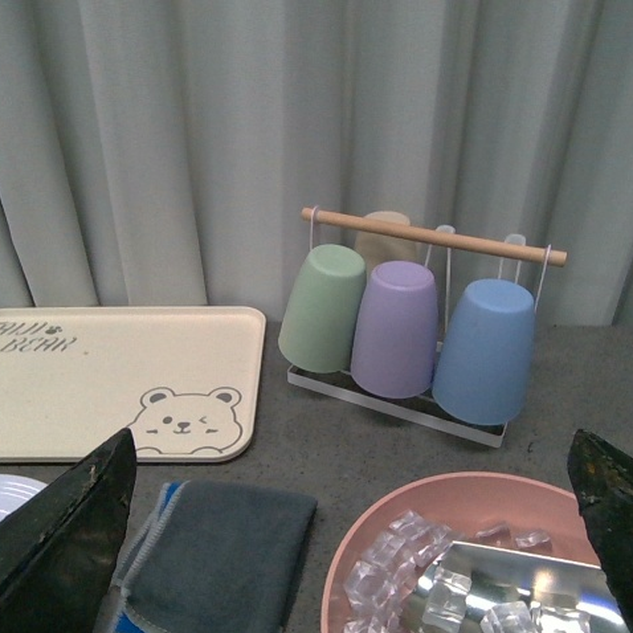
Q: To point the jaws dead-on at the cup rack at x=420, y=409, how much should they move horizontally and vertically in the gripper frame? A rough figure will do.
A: Right 4 inches, then down 10 inches.
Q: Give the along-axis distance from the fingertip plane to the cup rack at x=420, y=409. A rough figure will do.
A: ~13 inches.
